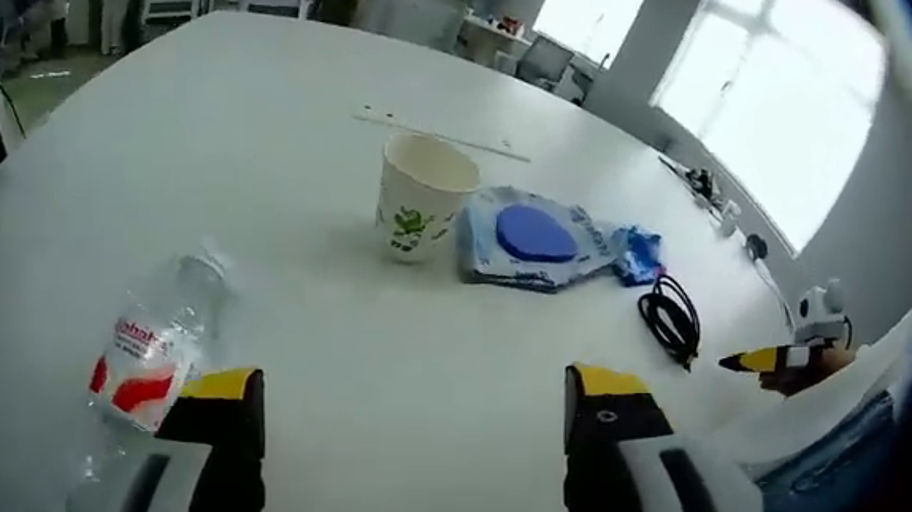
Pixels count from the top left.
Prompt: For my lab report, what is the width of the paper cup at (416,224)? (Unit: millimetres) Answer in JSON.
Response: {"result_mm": 59}

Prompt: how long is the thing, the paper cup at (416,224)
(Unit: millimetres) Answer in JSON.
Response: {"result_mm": 97}

